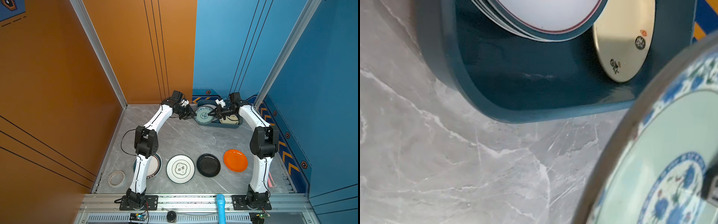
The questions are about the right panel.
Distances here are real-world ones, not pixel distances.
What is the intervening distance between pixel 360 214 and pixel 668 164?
0.639ft

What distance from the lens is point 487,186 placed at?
0.898 ft

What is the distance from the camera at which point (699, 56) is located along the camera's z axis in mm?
87

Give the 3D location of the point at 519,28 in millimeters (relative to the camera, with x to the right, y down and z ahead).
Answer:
(-14, -57, 221)

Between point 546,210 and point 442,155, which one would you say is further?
point 546,210

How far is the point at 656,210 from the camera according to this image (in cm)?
12.1

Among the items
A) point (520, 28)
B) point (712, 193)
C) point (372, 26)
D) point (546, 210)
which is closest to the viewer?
point (712, 193)

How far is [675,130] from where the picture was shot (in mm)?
111

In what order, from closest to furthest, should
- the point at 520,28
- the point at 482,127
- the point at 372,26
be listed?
the point at 372,26, the point at 520,28, the point at 482,127

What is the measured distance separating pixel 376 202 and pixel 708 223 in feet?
0.69

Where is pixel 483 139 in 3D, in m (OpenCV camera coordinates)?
(-0.047, 0.023, 0.265)

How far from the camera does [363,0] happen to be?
0.19m

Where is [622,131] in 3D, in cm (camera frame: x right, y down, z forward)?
(2.3, 0.5, 7.8)

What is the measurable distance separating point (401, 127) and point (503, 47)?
99mm

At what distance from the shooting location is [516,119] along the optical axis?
18.9cm

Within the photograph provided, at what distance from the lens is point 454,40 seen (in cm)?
15.5

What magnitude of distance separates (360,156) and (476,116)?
8.6 centimetres

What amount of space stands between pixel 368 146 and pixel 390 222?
0.178ft

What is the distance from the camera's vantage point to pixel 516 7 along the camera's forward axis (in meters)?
0.23

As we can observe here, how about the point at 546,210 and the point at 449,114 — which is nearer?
the point at 449,114

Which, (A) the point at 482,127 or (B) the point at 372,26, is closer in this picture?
(B) the point at 372,26

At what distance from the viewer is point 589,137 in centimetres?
37.4

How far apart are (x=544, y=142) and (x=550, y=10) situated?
128mm
